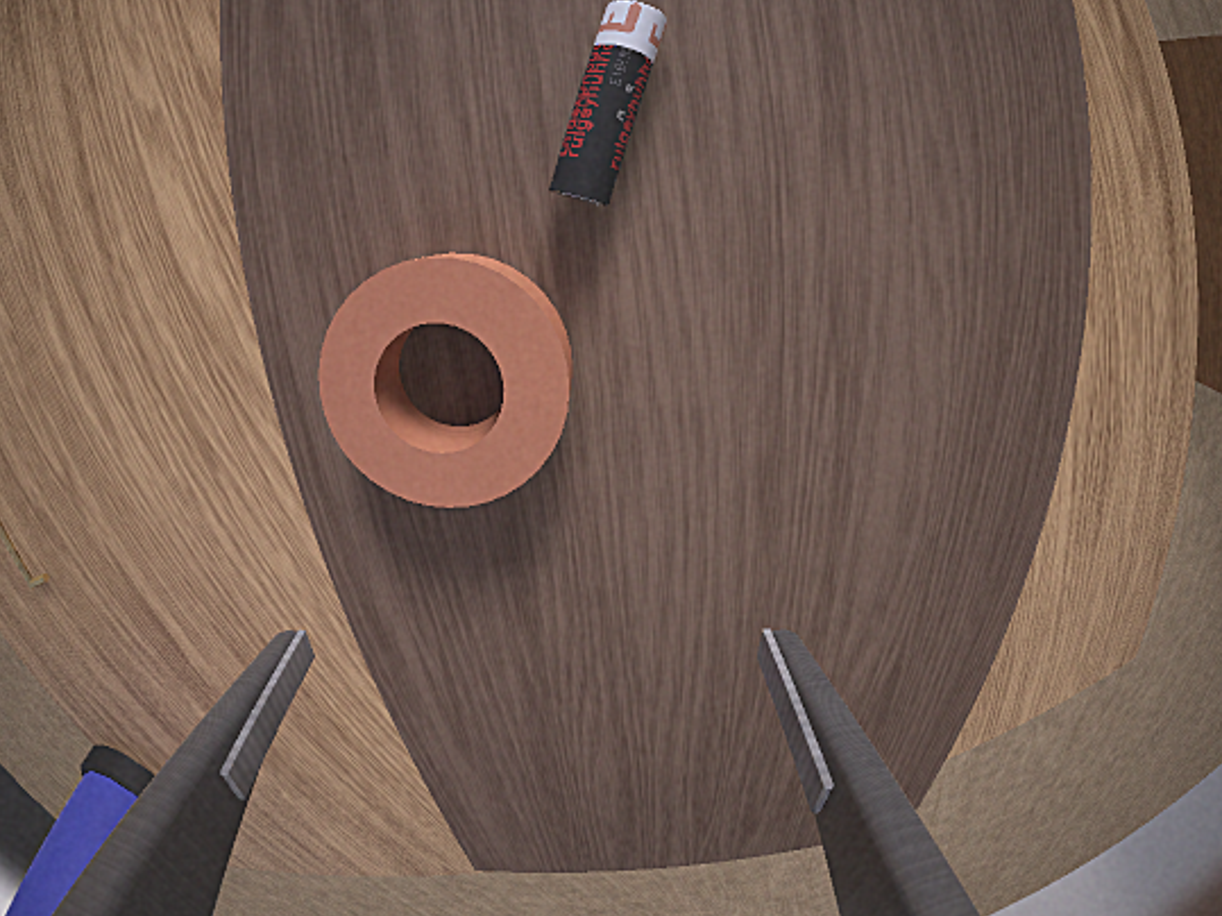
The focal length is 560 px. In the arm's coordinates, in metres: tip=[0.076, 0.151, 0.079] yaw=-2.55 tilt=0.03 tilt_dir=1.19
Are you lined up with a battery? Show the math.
Battery: at (608, 103)
Spot straight below the gripper: (554, 466)
Error right in the image ~ 0.014 m
Error up in the image ~ 0.093 m
Image right, in the arm's axes = (cos(yaw), sin(yaw)) = (cos(-2.55), sin(-2.55)) = (-0.830, -0.558)
Image up, in the arm's axes = (-sin(yaw), cos(yaw)) = (0.558, -0.830)
Move = error right * image right + error up * image up = 0.014 * (-0.830, -0.558) + 0.093 * (0.558, -0.830) = (0.040, -0.085) m
Goal = tip + move = (0.076, 0.151) + (0.040, -0.085) = (0.116, 0.066) m
Length of the move = sqrt(0.040**2 + (-0.085)**2) = 0.094 m
Lined up (within 0.02 m)? 0.094 >= 0.02, so no
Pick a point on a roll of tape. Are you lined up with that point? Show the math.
Roll of tape: at (393, 418)
Spot straight below the gripper: (554, 466)
Error right in the image ~ -0.040 m
Error up in the image ~ 0.020 m
Image right, in the arm's axes = (cos(yaw), sin(yaw)) = (cos(-2.55), sin(-2.55)) = (-0.830, -0.558)
Image up, in the arm's axes = (-sin(yaw), cos(yaw)) = (0.558, -0.830)
Move = error right * image right + error up * image up = -0.040 * (-0.830, -0.558) + 0.020 * (0.558, -0.830) = (0.044, 0.006) m
Goal = tip + move = (0.076, 0.151) + (0.044, 0.006) = (0.120, 0.157) m
Length of the move = sqrt(0.044**2 + 0.006**2) = 0.044 m
Lined up (within 0.02 m)? 0.044 >= 0.02, so no
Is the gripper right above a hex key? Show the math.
Hex key: at (10, 543)
Spot straight below the gripper: (554, 466)
Error right in the image ~ -0.285 m
Error up in the image ~ -0.033 m
Image right, in the arm's axes = (cos(yaw), sin(yaw)) = (cos(-2.55), sin(-2.55)) = (-0.830, -0.558)
Image up, in the arm's axes = (-sin(yaw), cos(yaw)) = (0.558, -0.830)
Move = error right * image right + error up * image up = -0.285 * (-0.830, -0.558) + (-0.033) * (0.558, -0.830) = (0.218, 0.186) m
Goal = tip + move = (0.076, 0.151) + (0.218, 0.186) = (0.294, 0.337) m
Length of the move = sqrt(0.218**2 + 0.186**2) = 0.287 m
Lined up (within 0.02 m)? 0.287 >= 0.02, so no
